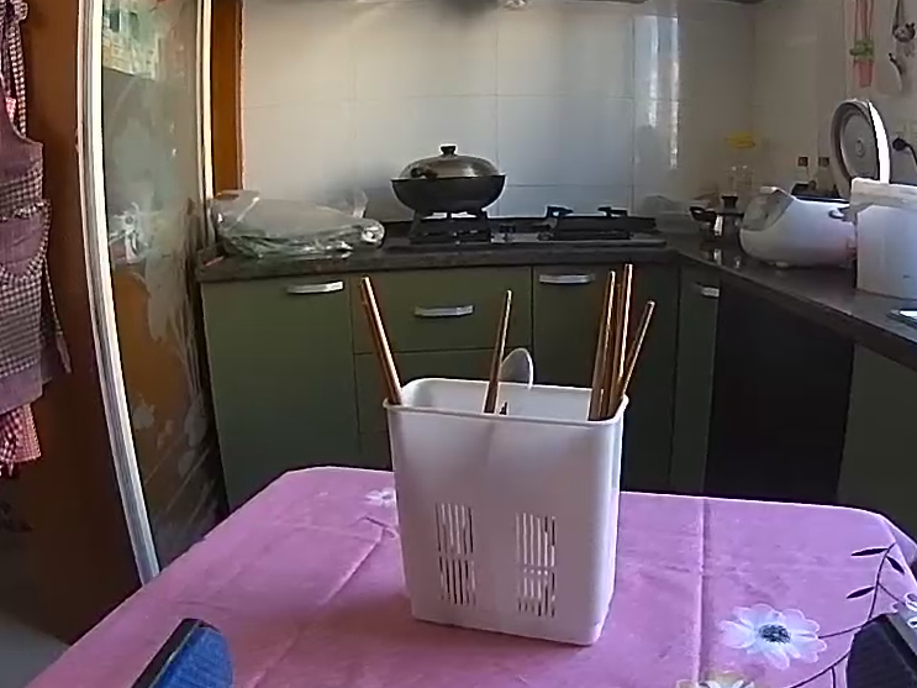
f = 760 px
Does the basket located at (506, 500) measure wider than 9 inches across?
a. No
b. Yes
-> a
Along the viewing direction, how far away is the chopstick located at (396, 400)?
a. 11.5 inches
b. 28.6 inches
c. 45.2 inches
d. 18.1 inches
-> d
what depth is the basket located at (506, 500) at
a. 8.2 inches
b. 18.0 inches
-> b
how far is it the basket located at (506, 500) to the chopstick located at (396, 400)
a. 3.6 inches
b. 2.5 inches
-> a
